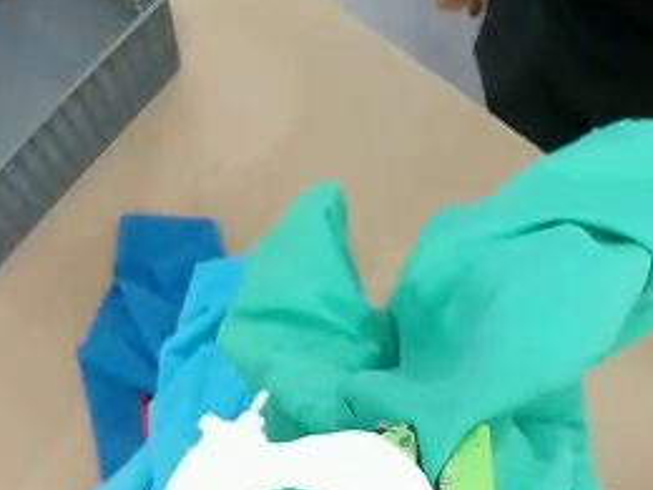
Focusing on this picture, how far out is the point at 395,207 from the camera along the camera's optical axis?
2.520 feet

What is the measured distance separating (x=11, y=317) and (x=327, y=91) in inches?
13.24

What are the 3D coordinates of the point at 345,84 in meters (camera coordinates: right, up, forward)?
(0.015, 0.142, 0.804)

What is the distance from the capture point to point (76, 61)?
2.673ft

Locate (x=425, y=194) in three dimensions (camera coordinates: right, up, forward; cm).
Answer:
(8.3, 4.3, 77.0)

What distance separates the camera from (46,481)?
0.714 m

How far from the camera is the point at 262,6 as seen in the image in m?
0.832

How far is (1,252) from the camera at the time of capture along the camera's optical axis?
74.9 centimetres

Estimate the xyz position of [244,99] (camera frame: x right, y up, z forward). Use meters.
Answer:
(-0.074, 0.128, 0.804)

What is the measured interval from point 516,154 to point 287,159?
0.196 meters

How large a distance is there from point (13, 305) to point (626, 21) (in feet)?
1.922

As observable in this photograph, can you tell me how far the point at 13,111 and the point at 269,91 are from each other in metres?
0.237

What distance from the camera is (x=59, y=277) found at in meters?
0.764

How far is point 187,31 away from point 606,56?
1.278ft

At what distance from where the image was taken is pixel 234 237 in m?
0.766

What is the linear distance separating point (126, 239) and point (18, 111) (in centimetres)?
17.0

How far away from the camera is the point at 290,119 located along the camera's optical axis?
796 millimetres

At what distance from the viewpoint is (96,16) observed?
827 millimetres
